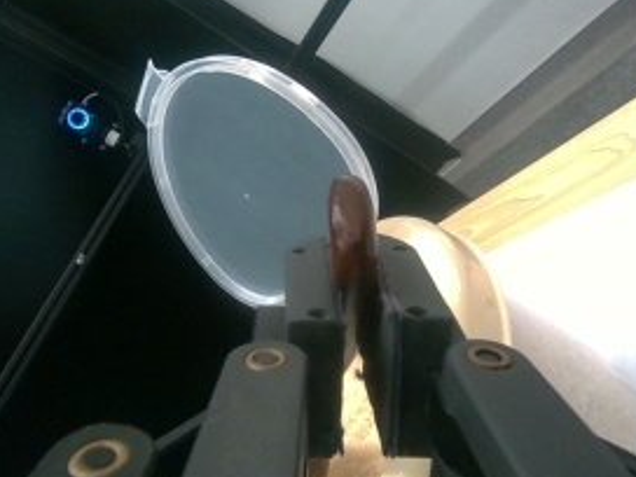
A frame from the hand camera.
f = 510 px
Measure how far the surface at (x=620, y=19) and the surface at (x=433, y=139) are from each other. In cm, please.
About 71.0cm.

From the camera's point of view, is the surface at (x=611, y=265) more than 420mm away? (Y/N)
N.

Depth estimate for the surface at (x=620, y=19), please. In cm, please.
About 159.1cm.

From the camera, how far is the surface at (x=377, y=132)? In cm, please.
About 188.8cm.

